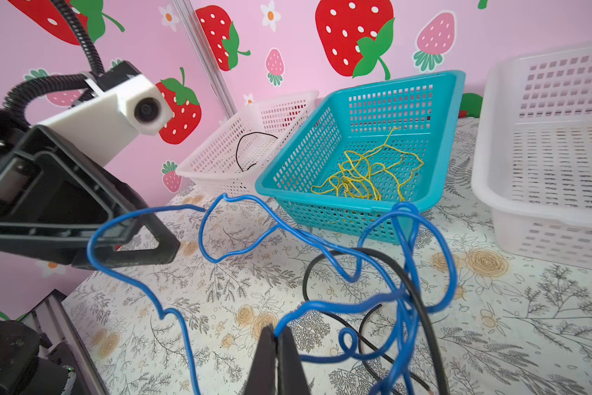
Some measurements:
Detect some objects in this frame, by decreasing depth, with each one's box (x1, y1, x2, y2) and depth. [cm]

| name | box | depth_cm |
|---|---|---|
| white plastic basket | [176, 91, 318, 196] | 69.2 |
| teal plastic basket | [255, 71, 465, 236] | 48.0 |
| yellow cable | [310, 127, 424, 201] | 46.2 |

